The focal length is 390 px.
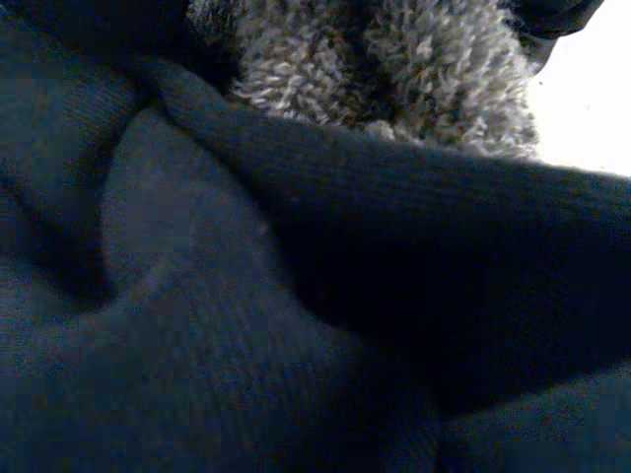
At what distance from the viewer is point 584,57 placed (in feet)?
1.530

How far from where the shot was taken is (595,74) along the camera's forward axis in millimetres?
461

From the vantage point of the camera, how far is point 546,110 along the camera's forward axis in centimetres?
46.3

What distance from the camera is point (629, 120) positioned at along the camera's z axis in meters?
0.445

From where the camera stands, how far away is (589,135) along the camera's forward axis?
449 mm

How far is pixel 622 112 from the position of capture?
447 millimetres

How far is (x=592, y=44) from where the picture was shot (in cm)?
46.8

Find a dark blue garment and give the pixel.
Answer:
(246, 325)
